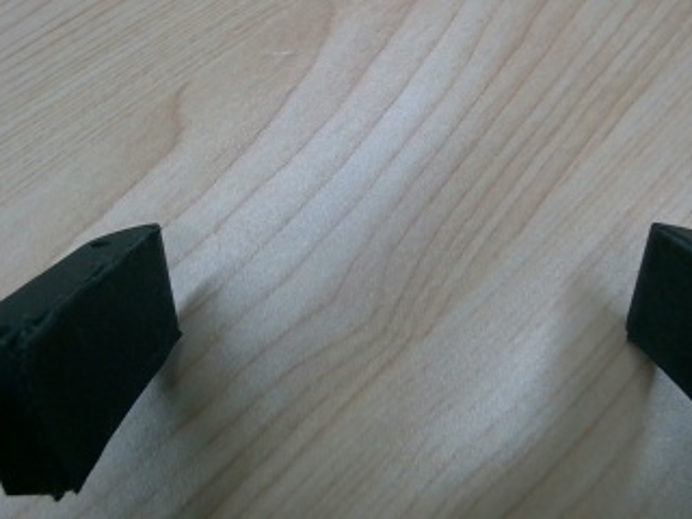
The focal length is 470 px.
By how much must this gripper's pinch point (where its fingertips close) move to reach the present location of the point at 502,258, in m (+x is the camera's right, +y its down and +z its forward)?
(0.026, 0.004, 0.002)

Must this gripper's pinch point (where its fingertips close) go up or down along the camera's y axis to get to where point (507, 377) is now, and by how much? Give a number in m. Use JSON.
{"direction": "down", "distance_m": 0.030}

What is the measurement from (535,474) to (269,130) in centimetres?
10.1

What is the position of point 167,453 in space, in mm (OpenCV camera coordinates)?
(-37, 41, 101)

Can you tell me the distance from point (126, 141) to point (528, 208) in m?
0.10

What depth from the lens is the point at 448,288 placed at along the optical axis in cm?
10.8

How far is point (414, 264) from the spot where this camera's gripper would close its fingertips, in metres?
0.008

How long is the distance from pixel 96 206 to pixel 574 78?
12.5cm

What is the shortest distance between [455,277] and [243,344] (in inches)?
1.99

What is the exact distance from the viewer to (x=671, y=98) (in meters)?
0.12

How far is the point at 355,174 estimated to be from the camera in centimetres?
11.7

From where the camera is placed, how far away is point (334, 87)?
0.12 metres

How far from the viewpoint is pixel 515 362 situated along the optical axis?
0.10 metres

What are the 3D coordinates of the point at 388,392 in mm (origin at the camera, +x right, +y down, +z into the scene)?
(9, 28, 100)

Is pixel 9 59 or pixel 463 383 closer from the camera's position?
pixel 463 383

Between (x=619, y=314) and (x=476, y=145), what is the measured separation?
0.05 metres

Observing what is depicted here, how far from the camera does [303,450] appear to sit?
0.10 meters

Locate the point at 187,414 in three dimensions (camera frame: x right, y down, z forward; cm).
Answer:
(-3.4, 3.3, 10.3)

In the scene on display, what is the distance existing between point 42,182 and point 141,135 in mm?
27

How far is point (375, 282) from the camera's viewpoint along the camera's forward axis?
0.355ft

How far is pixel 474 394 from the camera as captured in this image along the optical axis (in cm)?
10.0

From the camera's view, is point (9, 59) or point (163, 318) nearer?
point (163, 318)

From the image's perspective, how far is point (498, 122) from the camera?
119 mm

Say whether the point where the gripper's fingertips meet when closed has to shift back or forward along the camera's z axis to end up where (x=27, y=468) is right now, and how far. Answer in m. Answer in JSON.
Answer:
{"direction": "back", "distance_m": 0.047}

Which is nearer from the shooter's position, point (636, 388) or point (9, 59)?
point (636, 388)
